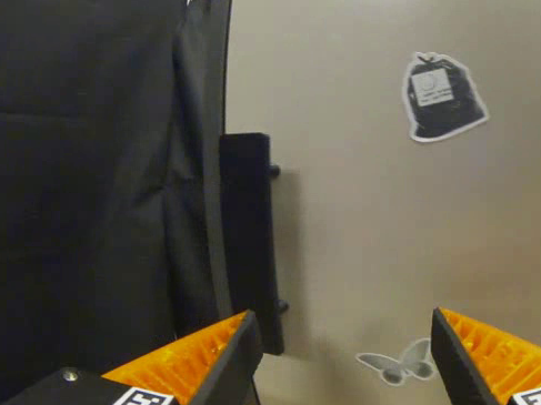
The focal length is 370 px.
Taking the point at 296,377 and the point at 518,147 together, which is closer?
the point at 518,147

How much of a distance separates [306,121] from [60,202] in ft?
1.764

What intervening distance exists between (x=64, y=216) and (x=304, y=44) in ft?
1.842

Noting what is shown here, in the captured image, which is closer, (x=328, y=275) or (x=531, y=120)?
(x=531, y=120)

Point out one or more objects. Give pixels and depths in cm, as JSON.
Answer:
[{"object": "door", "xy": [500, 171], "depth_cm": 16.1}, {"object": "handle", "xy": [248, 238], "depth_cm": 19.8}]

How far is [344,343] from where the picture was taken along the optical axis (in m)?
0.224

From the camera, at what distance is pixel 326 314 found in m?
0.226

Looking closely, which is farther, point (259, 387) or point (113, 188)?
point (113, 188)

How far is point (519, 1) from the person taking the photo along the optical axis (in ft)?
0.444

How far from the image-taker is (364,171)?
0.200m

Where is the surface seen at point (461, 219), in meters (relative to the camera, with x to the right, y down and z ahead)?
(0.104, 0.013, 0.176)

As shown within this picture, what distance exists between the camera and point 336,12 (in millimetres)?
193

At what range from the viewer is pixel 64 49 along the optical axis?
52.4 centimetres

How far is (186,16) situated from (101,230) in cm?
48.1

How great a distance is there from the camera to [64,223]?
1.875 ft

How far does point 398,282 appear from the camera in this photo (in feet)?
0.656

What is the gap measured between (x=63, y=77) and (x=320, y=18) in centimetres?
55.9

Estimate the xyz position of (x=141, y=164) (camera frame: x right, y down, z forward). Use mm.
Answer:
(-241, -71, 628)
